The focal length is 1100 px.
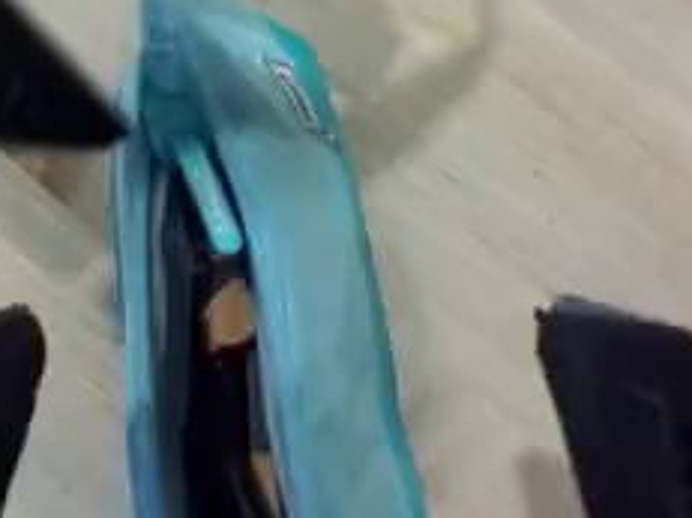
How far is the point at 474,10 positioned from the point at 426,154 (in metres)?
0.06

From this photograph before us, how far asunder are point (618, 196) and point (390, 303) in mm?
93

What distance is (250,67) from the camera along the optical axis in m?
0.34

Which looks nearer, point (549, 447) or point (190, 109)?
point (190, 109)

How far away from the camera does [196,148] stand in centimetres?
30.2

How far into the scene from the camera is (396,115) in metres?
0.42

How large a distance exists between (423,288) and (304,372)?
0.378 feet

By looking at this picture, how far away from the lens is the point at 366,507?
306 millimetres

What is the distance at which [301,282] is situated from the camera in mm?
301

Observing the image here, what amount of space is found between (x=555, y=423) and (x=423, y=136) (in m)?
0.12

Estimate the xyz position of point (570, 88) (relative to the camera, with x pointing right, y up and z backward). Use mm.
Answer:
(85, 65, -421)

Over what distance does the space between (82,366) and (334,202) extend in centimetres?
11.5

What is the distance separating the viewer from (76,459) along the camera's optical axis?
14.89 inches

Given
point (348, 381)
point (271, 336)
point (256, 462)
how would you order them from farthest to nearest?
1. point (256, 462)
2. point (348, 381)
3. point (271, 336)

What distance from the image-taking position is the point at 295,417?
0.28 meters

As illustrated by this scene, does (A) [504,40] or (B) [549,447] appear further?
(A) [504,40]

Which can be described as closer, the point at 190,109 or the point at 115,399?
the point at 190,109

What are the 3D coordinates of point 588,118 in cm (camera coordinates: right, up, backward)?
(9.1, 5.3, -41.8)

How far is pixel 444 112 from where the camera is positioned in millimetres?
418

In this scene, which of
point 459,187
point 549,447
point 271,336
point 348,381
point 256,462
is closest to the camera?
point 271,336

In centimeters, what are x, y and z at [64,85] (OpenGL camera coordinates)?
(-7.2, 4.5, -27.7)

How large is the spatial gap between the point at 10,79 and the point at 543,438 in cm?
21.6

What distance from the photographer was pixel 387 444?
0.33 metres
